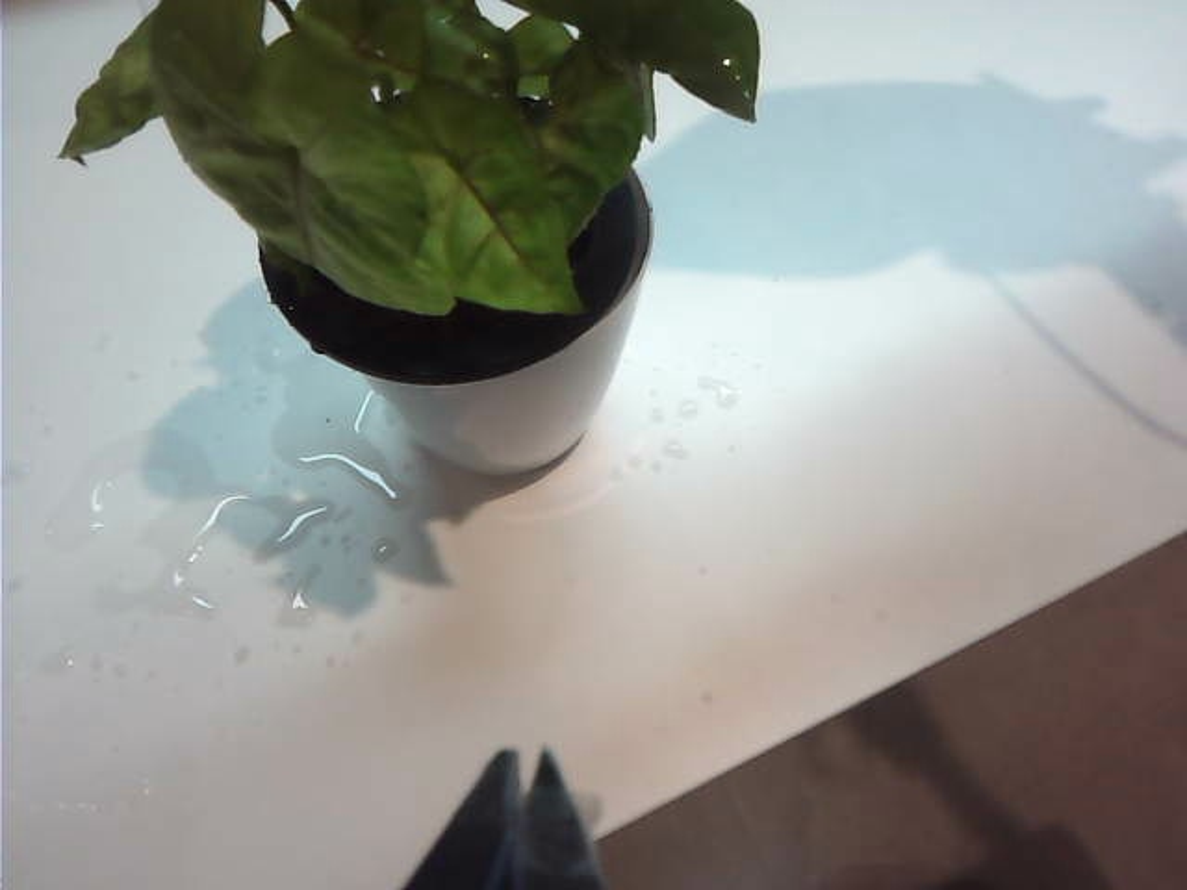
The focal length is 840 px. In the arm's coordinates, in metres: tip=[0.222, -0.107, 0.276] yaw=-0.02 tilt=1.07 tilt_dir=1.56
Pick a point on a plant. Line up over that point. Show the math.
Plant: at (451, 167)
Where the gripper would land: below the picture
Gap right in the picture: about -0.030 m
Gap up in the picture: about 0.140 m
Picture right, in the arm's axes = (cos(yaw), sin(yaw)) = (cos(-0.02), sin(-0.02)) = (1.000, -0.020)
Picture up, in the arm's axes = (-sin(yaw), cos(yaw)) = (0.020, 1.000)
Move = gap right * picture right + gap up * picture up = -0.030 * (1.000, -0.020) + 0.140 * (0.020, 1.000) = (-0.027, 0.141) m
Target = tip + move = (0.222, -0.107) + (-0.027, 0.141) = (0.195, 0.034) m
Length of the move = sqrt((-0.027)^2 + 0.141^2) = 0.144 m
Lined up to begin with (within 0.02 m)? 0.144 >= 0.02, so no
